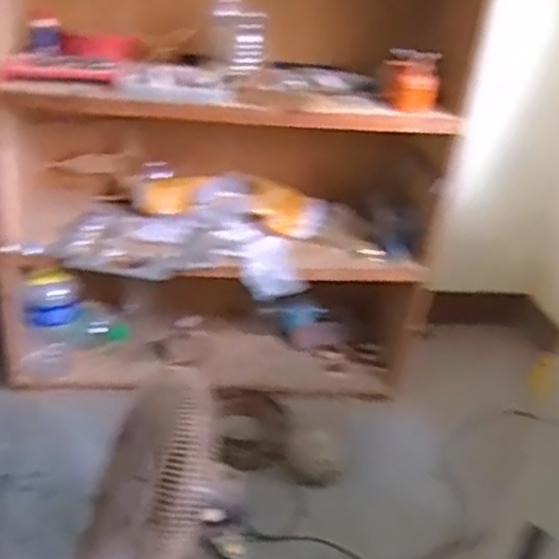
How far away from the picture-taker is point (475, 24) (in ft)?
5.697

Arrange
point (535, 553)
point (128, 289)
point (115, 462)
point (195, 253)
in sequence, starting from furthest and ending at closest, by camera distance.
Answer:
point (128, 289)
point (195, 253)
point (115, 462)
point (535, 553)

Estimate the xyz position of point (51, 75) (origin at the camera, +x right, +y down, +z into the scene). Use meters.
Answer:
(-0.551, -0.493, 1.652)

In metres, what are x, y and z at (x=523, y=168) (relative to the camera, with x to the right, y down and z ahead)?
(0.874, -0.398, 2.508)

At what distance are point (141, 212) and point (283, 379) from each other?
74.9cm

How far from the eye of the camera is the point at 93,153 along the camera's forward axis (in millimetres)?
2216

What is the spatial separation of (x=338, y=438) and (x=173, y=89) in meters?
1.113

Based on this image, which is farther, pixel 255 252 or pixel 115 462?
pixel 255 252

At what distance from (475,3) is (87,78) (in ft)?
3.183

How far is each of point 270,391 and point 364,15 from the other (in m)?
1.202

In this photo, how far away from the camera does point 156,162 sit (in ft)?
7.571

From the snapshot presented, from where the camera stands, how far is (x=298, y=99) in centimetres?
184.7

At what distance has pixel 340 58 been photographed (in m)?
1.885

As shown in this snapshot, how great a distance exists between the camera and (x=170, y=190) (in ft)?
7.131

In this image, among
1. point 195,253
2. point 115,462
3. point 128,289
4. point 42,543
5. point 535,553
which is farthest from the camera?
point 128,289

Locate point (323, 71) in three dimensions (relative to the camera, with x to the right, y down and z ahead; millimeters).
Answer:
(120, -578, 1925)

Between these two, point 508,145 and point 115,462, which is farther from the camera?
point 508,145

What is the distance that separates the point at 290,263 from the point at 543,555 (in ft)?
3.810

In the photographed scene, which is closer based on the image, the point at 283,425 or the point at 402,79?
the point at 402,79

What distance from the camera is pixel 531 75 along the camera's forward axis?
7.282 feet

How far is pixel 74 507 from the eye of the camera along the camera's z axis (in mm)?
1791

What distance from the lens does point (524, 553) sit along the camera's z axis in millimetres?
1204

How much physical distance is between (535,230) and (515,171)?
22.6cm
